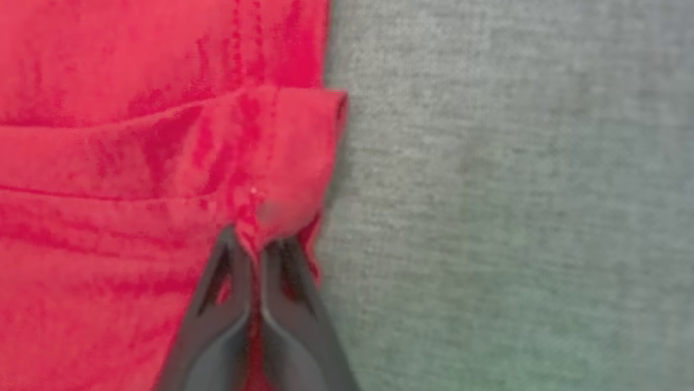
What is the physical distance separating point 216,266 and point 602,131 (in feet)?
0.232

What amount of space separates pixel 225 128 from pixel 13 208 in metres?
0.048

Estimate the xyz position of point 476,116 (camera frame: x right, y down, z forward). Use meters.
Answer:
(0.023, -0.014, 0.097)

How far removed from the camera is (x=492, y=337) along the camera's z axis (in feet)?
0.306

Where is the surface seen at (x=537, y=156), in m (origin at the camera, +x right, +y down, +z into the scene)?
(0.033, -0.007, 0.096)

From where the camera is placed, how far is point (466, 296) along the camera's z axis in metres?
0.094

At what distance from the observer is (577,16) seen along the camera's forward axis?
100 millimetres

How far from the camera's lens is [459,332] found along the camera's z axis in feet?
0.307

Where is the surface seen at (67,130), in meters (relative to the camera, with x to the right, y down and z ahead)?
(-0.056, -0.013, 0.095)

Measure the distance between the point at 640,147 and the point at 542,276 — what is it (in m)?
0.028

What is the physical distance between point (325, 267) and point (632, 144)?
57mm

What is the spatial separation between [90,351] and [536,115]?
0.095m

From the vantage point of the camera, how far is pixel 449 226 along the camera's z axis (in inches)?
3.74

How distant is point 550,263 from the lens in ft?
0.310

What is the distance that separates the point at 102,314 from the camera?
93 millimetres

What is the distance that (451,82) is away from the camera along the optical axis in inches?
3.85

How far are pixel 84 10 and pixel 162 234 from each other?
52mm

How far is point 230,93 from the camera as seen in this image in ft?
0.314
